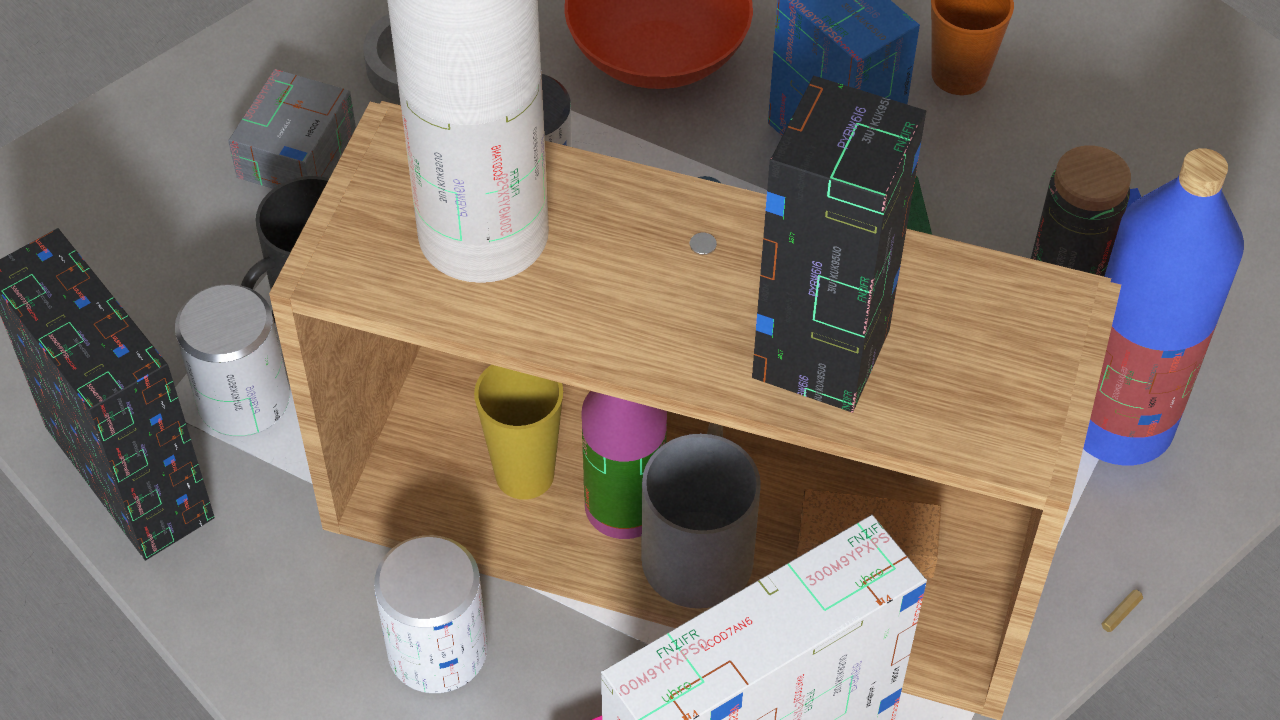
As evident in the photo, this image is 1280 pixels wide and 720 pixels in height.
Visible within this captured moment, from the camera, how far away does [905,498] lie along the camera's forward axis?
1.64 metres

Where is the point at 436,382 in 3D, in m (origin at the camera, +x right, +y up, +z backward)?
(-0.163, -0.018, -1.706)

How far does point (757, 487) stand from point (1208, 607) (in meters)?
1.10

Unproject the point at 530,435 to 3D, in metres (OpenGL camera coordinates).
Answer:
(-0.080, -0.055, -1.556)

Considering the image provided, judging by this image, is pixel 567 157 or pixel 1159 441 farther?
pixel 1159 441

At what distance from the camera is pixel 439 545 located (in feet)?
4.95

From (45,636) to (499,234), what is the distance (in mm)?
1269

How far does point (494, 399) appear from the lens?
5.255ft

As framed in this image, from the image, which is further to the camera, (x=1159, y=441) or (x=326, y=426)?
(x=1159, y=441)

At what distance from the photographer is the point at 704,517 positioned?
162.9 cm

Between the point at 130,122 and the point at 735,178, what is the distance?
0.54m

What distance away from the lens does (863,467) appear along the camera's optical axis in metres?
1.66

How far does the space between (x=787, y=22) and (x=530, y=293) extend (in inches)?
18.94

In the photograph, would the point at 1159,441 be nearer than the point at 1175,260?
No

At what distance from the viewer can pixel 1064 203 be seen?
168.3 centimetres

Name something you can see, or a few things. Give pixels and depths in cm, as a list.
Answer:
- bottle (1163, 309): 151.6 cm

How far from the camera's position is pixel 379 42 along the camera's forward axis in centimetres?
191.8

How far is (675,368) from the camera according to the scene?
1.36 m
